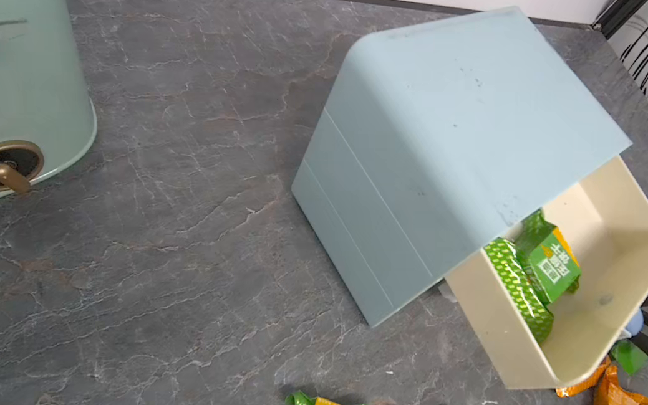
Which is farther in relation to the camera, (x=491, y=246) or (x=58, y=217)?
(x=58, y=217)

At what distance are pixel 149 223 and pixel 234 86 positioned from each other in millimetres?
154

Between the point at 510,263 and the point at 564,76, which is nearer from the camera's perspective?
the point at 510,263

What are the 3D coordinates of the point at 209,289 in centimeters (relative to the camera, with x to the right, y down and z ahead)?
(-8.3, 6.1, 31.4)

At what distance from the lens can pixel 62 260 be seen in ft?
0.96

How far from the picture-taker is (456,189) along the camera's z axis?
21.2 cm

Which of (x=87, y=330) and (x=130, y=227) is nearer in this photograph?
(x=87, y=330)

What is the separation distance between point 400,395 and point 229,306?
14.5cm

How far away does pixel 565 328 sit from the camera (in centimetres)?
24.9

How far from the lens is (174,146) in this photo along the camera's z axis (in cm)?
36.1

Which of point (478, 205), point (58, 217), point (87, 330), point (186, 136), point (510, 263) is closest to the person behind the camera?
point (478, 205)

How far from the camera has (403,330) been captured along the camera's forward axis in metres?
0.34

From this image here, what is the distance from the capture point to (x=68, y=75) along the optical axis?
10.32 inches

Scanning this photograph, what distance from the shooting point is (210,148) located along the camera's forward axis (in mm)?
370

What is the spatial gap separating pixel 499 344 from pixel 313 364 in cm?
14.0

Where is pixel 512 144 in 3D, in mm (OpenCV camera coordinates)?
(109, -31, 236)

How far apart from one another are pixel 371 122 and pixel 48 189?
238 mm

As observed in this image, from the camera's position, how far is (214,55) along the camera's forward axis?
0.42 m

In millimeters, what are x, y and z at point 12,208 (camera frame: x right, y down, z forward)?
(-211, 4, 300)

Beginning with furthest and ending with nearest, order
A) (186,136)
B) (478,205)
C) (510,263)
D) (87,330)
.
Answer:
(186,136)
(87,330)
(510,263)
(478,205)

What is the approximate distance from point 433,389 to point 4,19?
1.133 feet

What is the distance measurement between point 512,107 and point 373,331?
190 mm

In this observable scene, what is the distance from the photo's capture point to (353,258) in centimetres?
31.3
